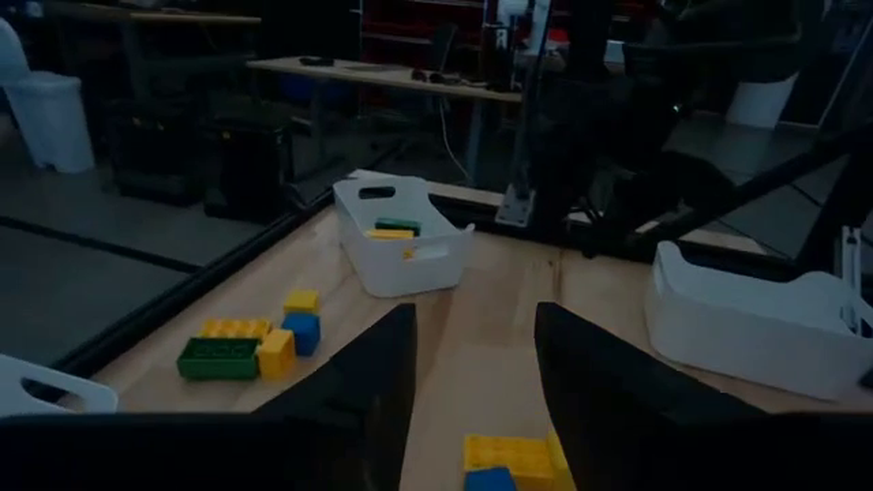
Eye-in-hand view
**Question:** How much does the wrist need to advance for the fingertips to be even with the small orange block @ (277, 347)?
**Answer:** 238 millimeters

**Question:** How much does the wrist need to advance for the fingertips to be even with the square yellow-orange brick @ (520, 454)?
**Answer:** 156 millimeters

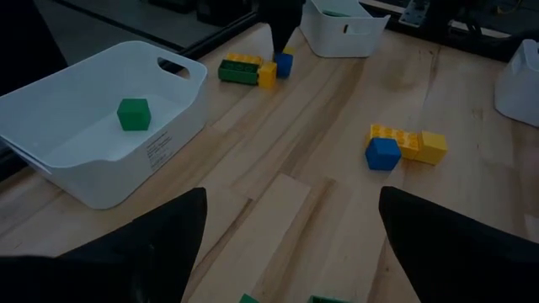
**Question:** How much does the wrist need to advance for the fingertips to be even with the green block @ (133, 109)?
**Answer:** 238 millimeters

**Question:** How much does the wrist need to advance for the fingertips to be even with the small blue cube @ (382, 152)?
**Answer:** 213 millimeters

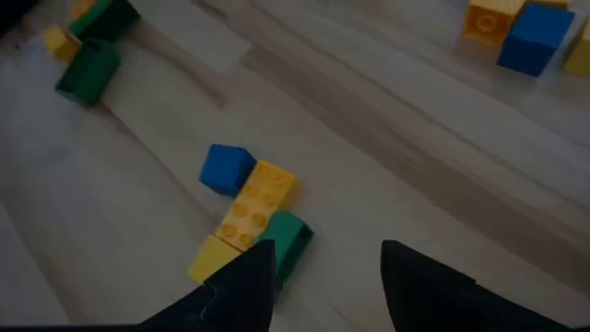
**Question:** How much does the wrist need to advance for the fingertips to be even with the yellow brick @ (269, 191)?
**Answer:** 132 millimeters

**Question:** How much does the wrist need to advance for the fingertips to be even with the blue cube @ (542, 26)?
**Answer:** 151 millimeters

